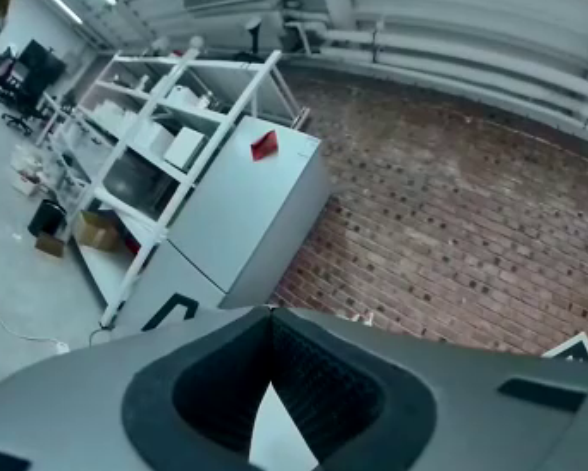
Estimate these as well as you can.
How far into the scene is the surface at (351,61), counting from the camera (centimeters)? 174.8
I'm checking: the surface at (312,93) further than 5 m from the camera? No.
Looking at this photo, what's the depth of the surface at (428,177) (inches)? 62.8
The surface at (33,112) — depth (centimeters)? 274.7
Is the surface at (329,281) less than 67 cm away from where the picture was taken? No.
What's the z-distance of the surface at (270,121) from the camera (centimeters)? 200.7
